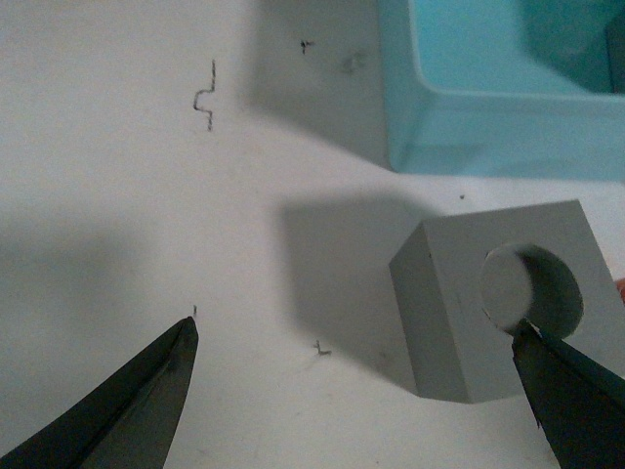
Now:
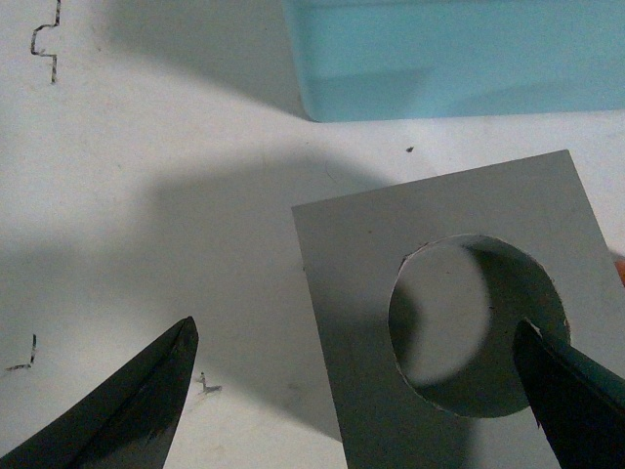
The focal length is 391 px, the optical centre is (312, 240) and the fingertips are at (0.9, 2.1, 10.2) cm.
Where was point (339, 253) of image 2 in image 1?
[450, 248]
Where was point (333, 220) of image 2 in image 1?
[446, 229]
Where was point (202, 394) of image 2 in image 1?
[317, 356]
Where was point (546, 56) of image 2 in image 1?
[561, 144]
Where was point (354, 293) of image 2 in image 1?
[460, 272]
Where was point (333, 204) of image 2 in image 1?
[445, 221]
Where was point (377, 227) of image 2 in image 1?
[471, 234]
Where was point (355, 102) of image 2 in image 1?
[431, 162]
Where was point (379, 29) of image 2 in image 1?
[464, 122]
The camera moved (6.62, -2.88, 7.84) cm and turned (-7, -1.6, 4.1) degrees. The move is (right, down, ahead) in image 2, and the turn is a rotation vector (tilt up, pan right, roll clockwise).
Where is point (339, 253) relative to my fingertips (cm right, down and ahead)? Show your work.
In image 1: (450, 248)
Lens distortion: small
Corrected for the turn = (450, 248) rotated by (7, 1.6, -4.1) degrees = (462, 189)
Parallax in x = 462 − 339 = 123 px
Pixels from centre = 462 − 312 = 150 px
Depth = (focal length × move right − pixels from centre × move ahead) ÷ parallax = (391 × 6.62 − 150 × 7.84) ÷ 123 = (2588.42 − 1176) ÷ 123 = 1412.42 ÷ 123 = 11.5 cm
Right of the camera = (x − centre x) × depth ÷ focal length = (339 − 312) × 11.5 ÷ 391 = 0.8 cm
Down from the camera = (y − centre y) × depth ÷ focal length = (253 − 240) × 11.5 ÷ 391 = 0.4 cm
Offset = (right, down, depth) − fingertips = (0.8, 0.4, 11.5) − (0.9, 2.1, 10.2) = (-0.1, -1.7, 1.3) cm
Between the fingers? no
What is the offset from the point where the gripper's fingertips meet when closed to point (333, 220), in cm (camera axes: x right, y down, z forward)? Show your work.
In image 1: (446, 229)
Lens distortion: small
Corrected for the turn = (446, 229) rotated by (7, 1.6, -4.1) degrees = (457, 170)
Parallax in x = 457 − 333 = 124 px
Pixels from centre = 457 − 312 = 145 px
Depth = (focal length × move right − pixels from centre × move ahead) ÷ parallax = (391 × 6.62 − 145 × 7.84) ÷ 124 = (2588.42 − 1136.8) ÷ 124 = 1451.62 ÷ 124 = 11.7 cm
Right of the camera = (x − centre x) × depth ÷ focal length = (333 − 312) × 11.7 ÷ 391 = 0.6 cm
Down from the camera = (y − centre y) × depth ÷ focal length = (220 − 240) × 11.7 ÷ 391 = -0.6 cm
Offset = (right, down, depth) − fingertips = (0.6, -0.6, 11.7) − (0.9, 2.1, 10.2) = (-0.3, -2.7, 1.5) cm
Between the fingers? no
